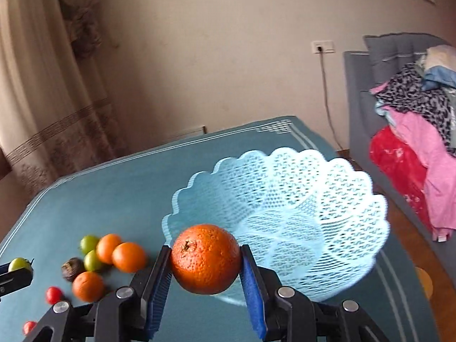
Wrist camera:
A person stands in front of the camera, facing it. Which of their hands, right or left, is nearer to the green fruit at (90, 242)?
right
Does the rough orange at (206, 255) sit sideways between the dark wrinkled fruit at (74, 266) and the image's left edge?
no
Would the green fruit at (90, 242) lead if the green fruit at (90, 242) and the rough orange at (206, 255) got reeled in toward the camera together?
no
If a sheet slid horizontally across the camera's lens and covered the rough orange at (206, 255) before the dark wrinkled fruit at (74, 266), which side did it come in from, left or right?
right
